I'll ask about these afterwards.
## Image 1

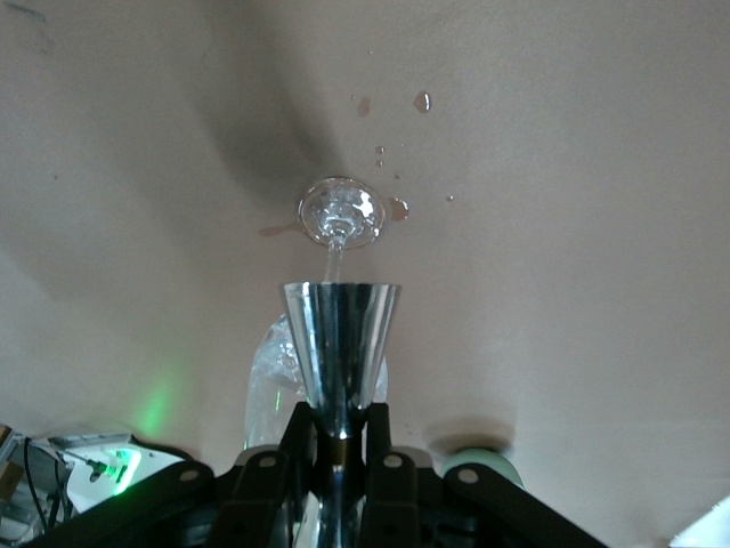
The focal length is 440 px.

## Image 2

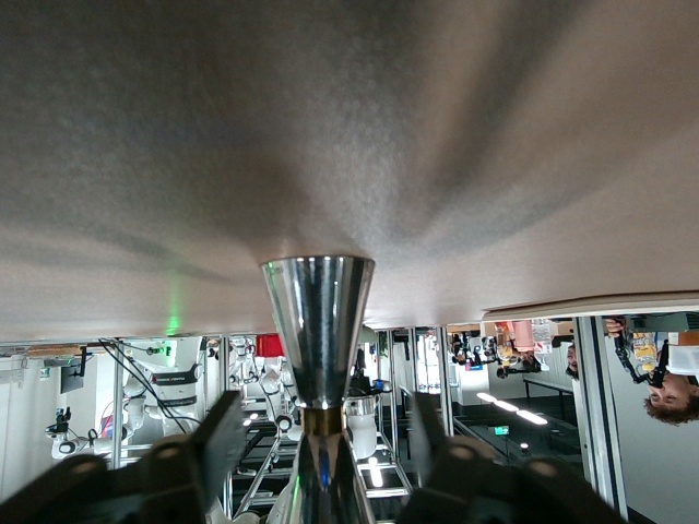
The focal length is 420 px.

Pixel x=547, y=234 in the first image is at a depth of 348 mm.
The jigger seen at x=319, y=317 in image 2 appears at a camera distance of 135 mm.
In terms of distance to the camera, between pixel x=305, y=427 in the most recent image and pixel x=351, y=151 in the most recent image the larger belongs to pixel x=305, y=427 in the most recent image.
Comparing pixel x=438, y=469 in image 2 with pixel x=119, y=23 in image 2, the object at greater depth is pixel x=438, y=469 in image 2.
